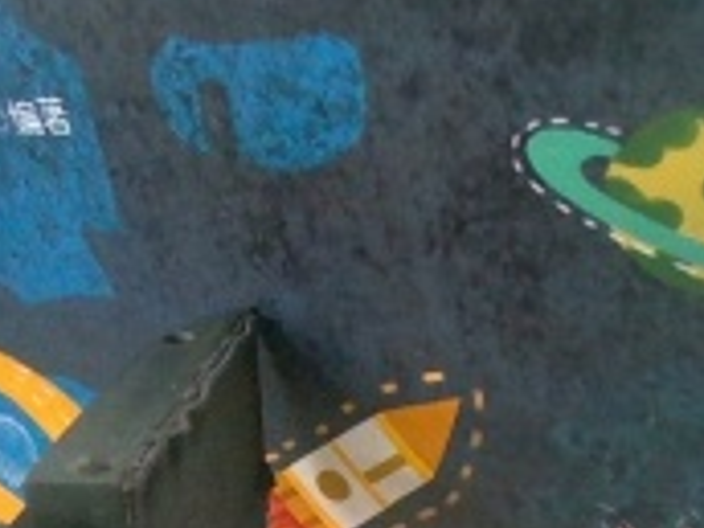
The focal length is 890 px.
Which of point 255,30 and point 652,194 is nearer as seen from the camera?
point 652,194

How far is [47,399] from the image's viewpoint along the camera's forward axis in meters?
0.14

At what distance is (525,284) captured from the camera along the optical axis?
0.08 m

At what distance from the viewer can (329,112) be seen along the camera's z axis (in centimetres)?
8.5

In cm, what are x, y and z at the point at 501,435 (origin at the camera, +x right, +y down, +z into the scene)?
(1.5, 1.8, 8.9)

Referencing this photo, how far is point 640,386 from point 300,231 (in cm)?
3.7

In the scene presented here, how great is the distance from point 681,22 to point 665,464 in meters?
0.04

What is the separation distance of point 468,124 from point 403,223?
0.01 meters

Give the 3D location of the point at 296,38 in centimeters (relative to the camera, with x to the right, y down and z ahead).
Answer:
(-0.5, -2.2, 9.0)

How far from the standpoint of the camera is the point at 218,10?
10.4 centimetres

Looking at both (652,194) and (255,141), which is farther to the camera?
(255,141)

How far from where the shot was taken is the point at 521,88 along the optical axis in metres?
0.07

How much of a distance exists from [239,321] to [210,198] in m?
0.01

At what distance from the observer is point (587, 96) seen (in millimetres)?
71

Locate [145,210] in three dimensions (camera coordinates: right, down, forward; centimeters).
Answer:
(-2.3, -0.6, 10.4)

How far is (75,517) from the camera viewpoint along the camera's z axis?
71mm

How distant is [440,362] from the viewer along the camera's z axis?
0.09 meters

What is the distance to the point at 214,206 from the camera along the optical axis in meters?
0.10

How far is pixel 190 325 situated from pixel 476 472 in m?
0.04

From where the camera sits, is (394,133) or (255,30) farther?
(255,30)
